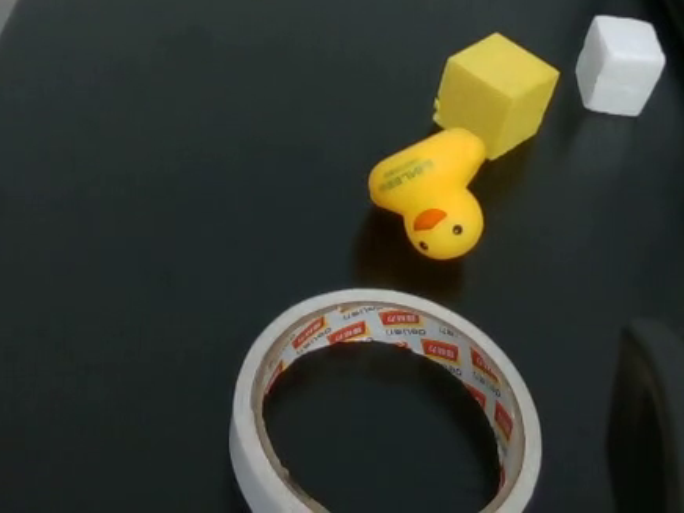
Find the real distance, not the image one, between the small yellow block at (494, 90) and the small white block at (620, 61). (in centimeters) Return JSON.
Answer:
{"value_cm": 8.1}
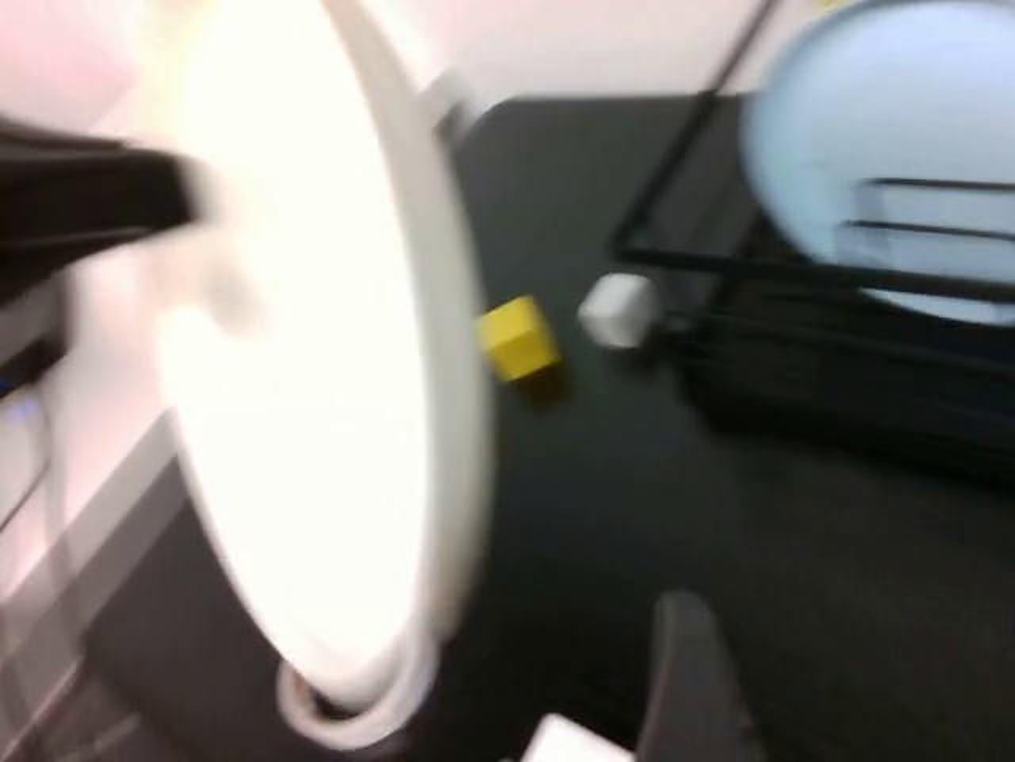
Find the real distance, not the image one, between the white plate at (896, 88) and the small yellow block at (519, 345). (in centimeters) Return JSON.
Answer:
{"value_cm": 27.6}
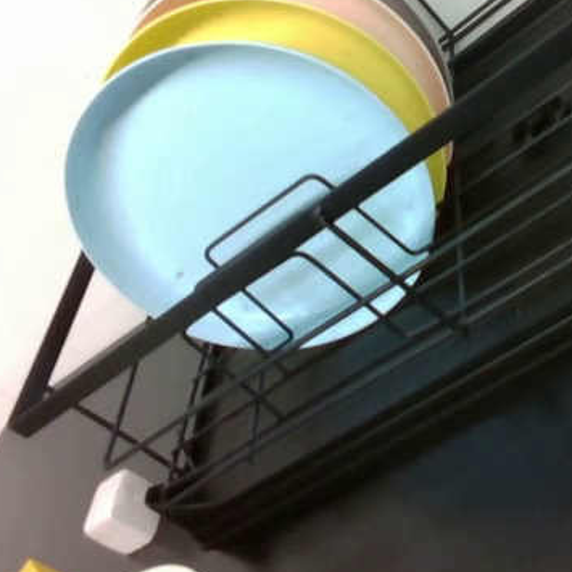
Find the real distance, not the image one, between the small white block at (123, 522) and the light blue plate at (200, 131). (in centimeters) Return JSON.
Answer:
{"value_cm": 25.1}
